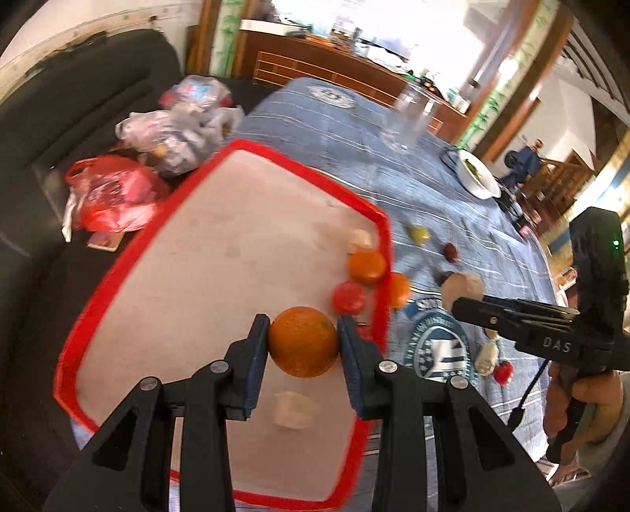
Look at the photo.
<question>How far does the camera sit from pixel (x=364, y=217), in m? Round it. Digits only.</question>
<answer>0.29</answer>
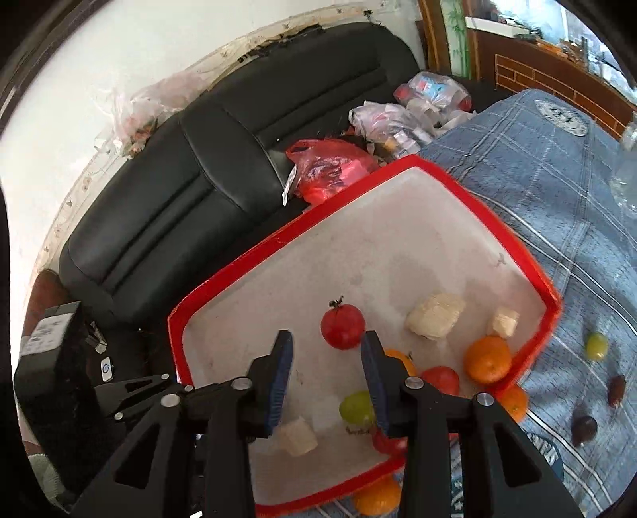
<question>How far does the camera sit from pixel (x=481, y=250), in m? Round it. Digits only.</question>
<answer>0.18</answer>
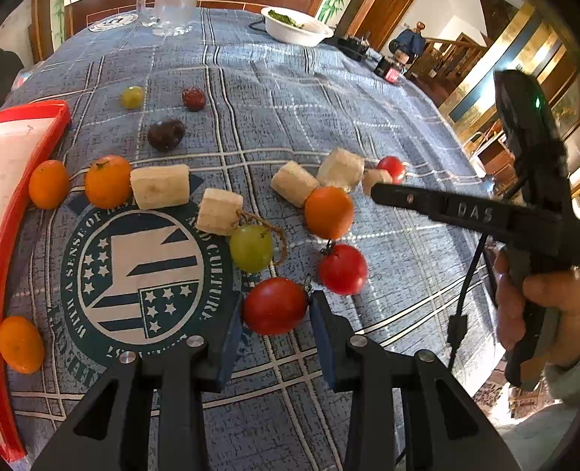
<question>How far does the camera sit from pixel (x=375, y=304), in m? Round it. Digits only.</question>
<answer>0.16</answer>
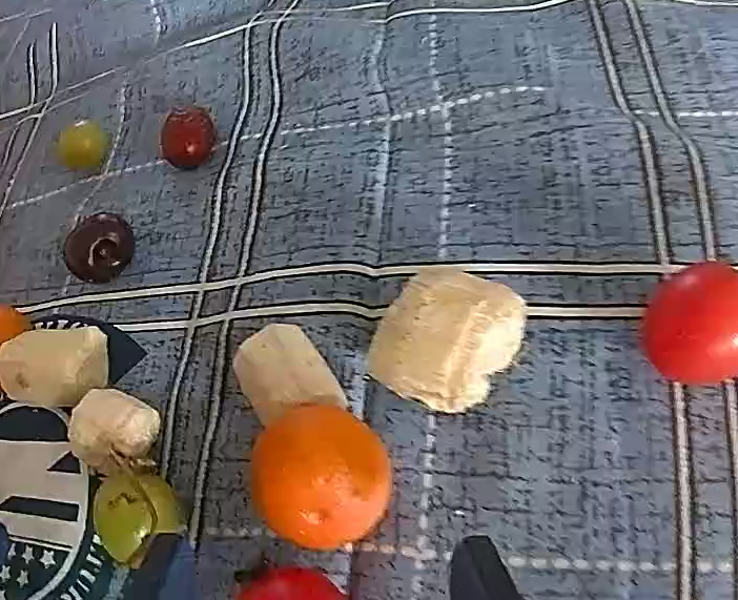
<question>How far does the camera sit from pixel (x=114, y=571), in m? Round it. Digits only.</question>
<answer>0.18</answer>
